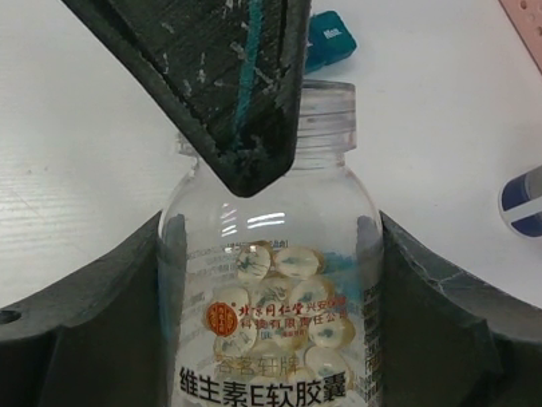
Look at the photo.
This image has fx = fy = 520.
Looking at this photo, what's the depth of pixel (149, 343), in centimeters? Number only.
10.9
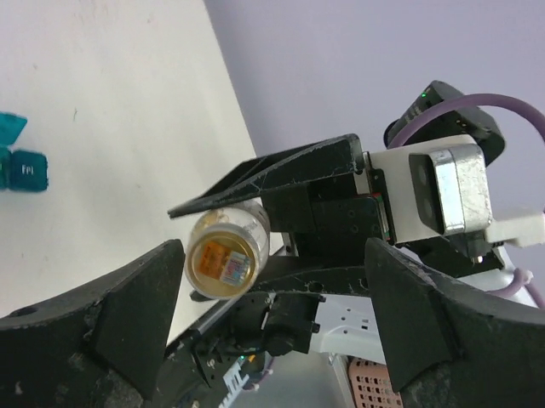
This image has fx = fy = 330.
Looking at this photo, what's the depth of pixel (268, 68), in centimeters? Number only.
71.4
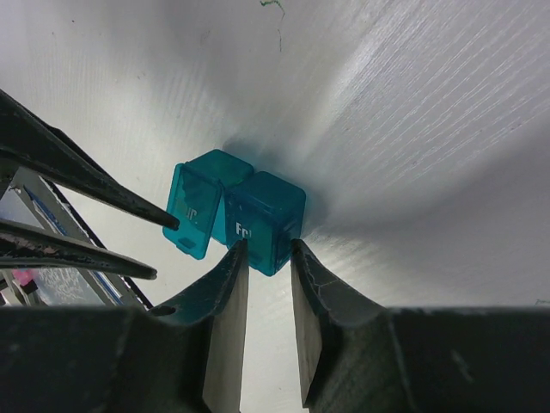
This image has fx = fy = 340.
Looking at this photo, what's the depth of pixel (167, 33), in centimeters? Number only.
15.2
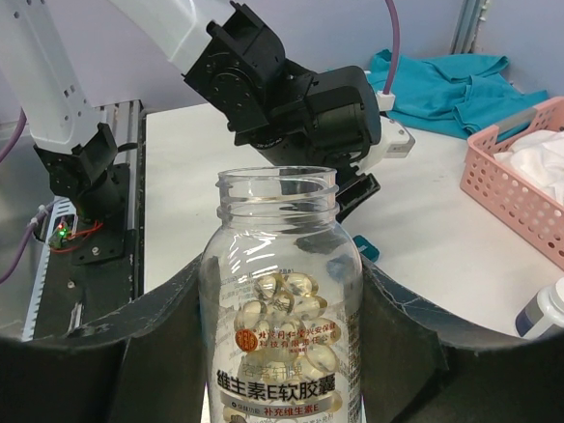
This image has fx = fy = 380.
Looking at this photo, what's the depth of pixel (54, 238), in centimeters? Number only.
52.8
